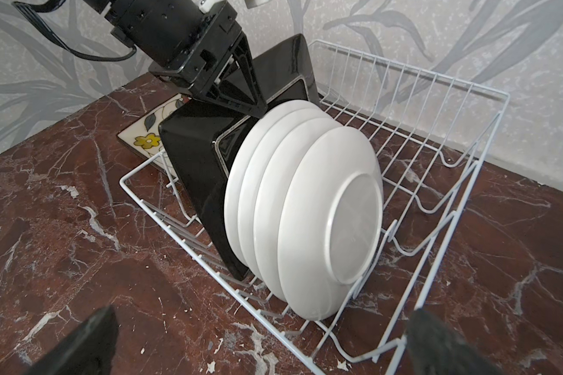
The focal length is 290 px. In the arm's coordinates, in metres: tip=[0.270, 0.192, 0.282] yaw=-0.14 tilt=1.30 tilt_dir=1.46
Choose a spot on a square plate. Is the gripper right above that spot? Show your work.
Square plate: at (198, 161)
Going straight down, the gripper lands: below the image
Gap right in the image ≈ -0.061 m
Gap up in the image ≈ 0.167 m
Image right, in the arm's axes = (cos(yaw), sin(yaw)) = (cos(-0.14), sin(-0.14)) = (0.990, -0.140)
Image up, in the arm's axes = (-sin(yaw), cos(yaw)) = (0.140, 0.990)
Move = gap right * image right + gap up * image up = -0.061 * (0.990, -0.140) + 0.167 * (0.140, 0.990) = (-0.037, 0.174) m
Goal = tip + move = (0.270, 0.192) + (-0.037, 0.174) = (0.233, 0.366) m
Distance to move = sqrt((-0.037)^2 + 0.174^2) = 0.178 m
Lined up (within 0.02 m)? 0.178 >= 0.02, so no
